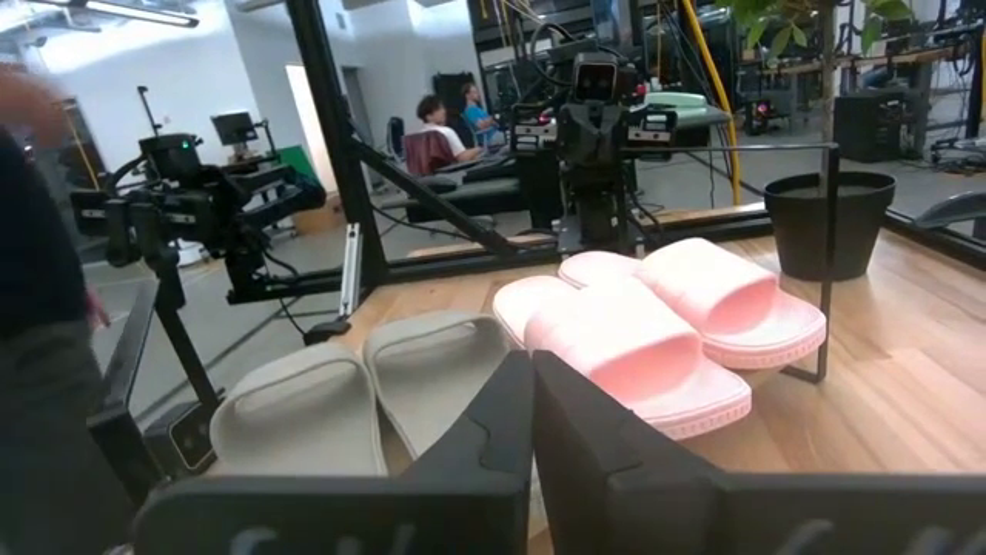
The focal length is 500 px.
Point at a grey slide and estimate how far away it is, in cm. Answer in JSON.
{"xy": [296, 429], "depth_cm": 31.3}
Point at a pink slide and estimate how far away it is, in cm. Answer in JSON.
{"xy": [610, 330], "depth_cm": 31.6}
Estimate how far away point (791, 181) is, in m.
0.598
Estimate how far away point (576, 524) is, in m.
0.074
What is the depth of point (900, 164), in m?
4.006
